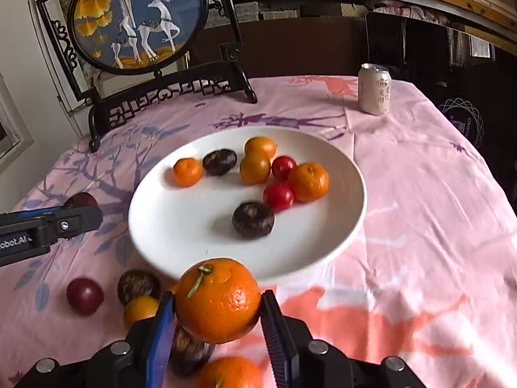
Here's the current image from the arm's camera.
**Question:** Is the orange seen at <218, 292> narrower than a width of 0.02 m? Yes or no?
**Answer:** no

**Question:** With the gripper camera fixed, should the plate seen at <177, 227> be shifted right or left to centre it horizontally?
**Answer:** right

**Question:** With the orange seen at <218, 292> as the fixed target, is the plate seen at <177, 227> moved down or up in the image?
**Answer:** down

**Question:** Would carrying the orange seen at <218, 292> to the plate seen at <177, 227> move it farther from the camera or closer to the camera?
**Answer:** farther

